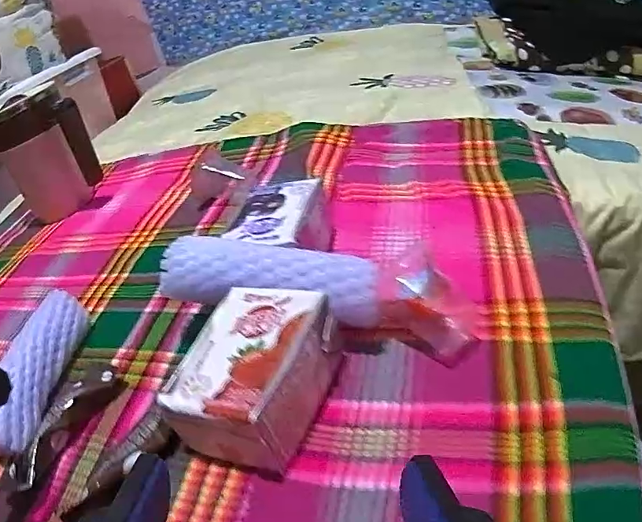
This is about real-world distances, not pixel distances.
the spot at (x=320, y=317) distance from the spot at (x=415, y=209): 6.1 inches
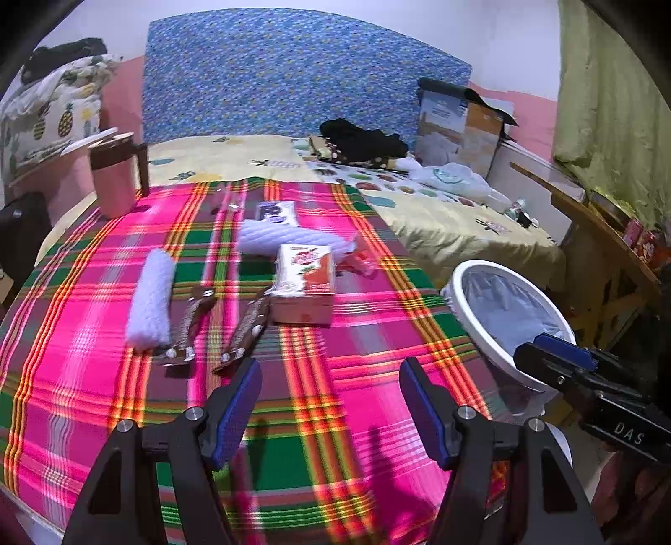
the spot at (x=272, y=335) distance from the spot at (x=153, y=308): 4.1 inches
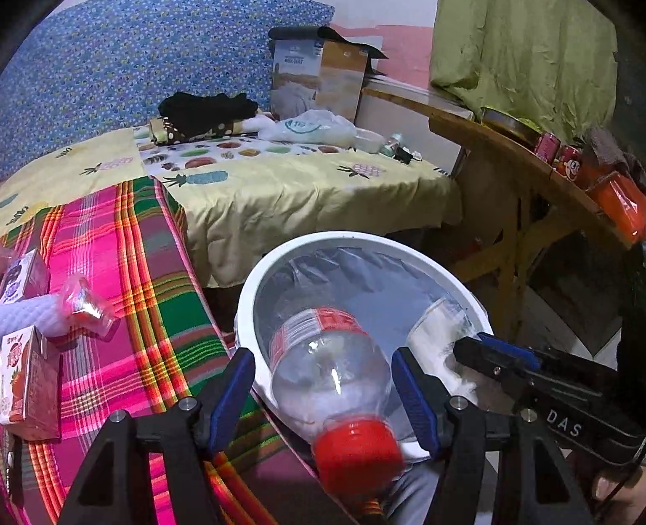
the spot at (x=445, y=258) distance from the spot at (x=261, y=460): 43.7 inches
